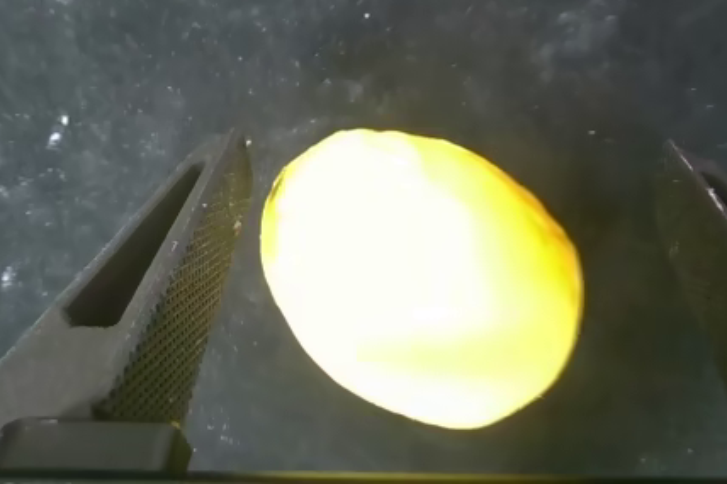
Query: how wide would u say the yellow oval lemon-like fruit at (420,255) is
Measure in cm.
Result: 7.5
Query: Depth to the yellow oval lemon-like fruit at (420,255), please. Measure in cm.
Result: 11.7
